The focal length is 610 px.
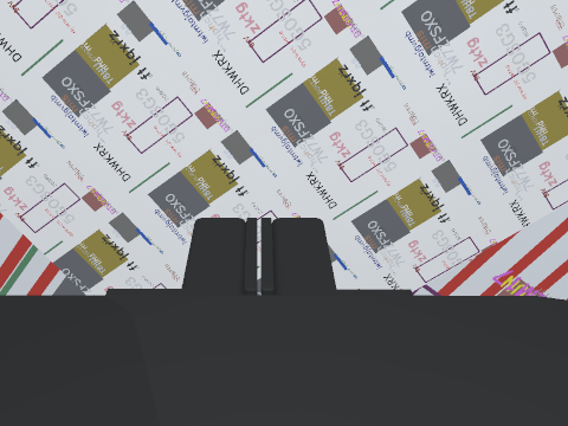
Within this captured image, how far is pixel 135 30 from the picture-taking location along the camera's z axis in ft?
0.764

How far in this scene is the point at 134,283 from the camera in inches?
11.18

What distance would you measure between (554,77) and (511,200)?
5.4 centimetres

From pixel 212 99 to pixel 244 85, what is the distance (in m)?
0.014

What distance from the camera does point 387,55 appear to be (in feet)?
0.790

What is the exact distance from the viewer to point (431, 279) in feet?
0.945

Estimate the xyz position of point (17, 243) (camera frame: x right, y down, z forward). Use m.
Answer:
(-0.121, 0.014, 0.273)

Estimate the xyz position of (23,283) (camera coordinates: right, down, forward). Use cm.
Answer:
(-12.3, 3.3, 28.2)

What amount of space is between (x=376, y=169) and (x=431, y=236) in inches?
1.66

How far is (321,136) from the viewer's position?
0.836 ft

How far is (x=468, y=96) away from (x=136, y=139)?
0.136m

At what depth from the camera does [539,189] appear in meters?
0.269

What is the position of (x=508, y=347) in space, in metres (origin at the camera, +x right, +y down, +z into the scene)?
(0.026, 0.016, 0.072)

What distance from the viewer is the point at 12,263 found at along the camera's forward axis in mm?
277

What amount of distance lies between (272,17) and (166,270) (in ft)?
0.404

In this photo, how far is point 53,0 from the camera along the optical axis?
0.227m

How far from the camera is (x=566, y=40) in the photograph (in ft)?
0.791
